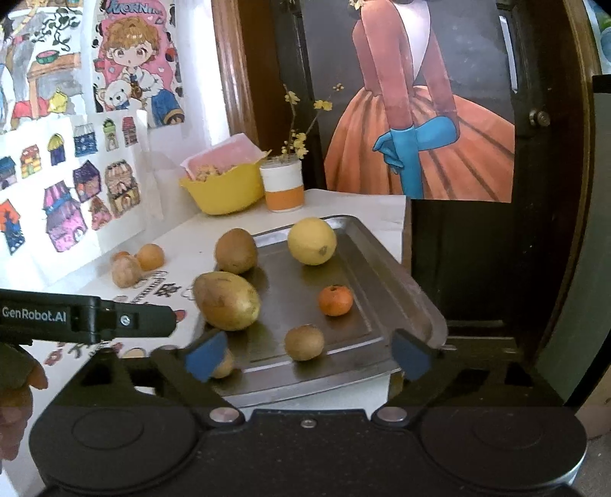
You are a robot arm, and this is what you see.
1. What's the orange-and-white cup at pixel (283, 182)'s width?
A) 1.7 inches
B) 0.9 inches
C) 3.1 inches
C
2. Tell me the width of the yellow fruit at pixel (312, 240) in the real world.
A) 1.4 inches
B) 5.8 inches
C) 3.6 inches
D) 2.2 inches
D
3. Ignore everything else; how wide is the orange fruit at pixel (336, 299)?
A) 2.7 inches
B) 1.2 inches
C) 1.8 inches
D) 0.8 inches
B
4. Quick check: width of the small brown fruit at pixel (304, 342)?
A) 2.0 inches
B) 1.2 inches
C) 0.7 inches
B
